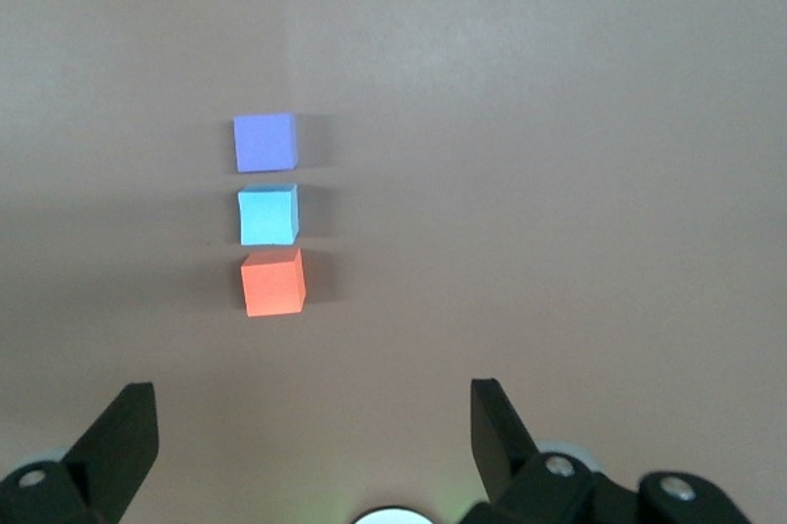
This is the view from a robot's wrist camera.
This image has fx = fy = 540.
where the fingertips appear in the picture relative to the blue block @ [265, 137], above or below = below
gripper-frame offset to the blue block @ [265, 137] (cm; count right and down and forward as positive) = -7, -7, +42
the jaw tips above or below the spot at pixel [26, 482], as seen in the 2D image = above
